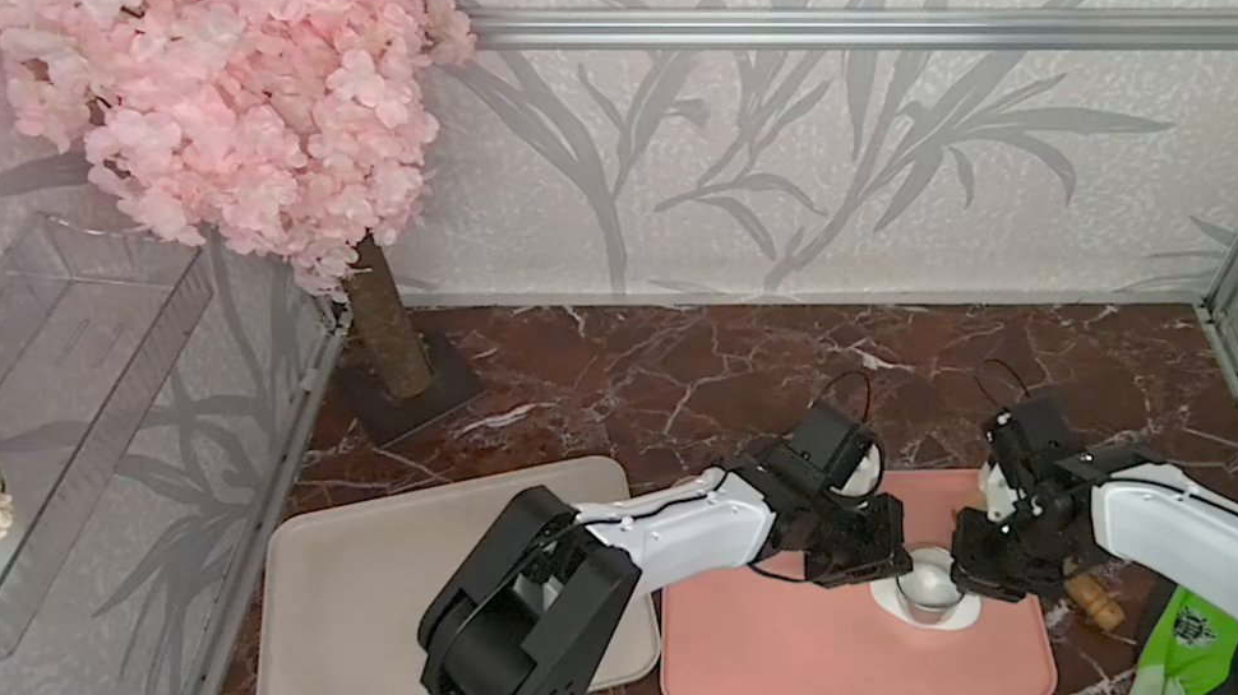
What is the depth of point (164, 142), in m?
0.671
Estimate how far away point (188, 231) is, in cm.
71.8
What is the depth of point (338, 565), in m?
0.981
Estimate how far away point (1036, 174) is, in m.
1.132
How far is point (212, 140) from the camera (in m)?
0.688
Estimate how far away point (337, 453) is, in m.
1.089
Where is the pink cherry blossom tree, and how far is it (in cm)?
(249, 46), 70.0 cm
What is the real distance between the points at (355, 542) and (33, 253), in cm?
40.2
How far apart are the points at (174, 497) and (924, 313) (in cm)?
87.7
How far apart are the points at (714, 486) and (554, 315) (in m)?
0.590
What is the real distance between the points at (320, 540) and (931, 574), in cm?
64.5
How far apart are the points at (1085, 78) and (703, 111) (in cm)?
42.4
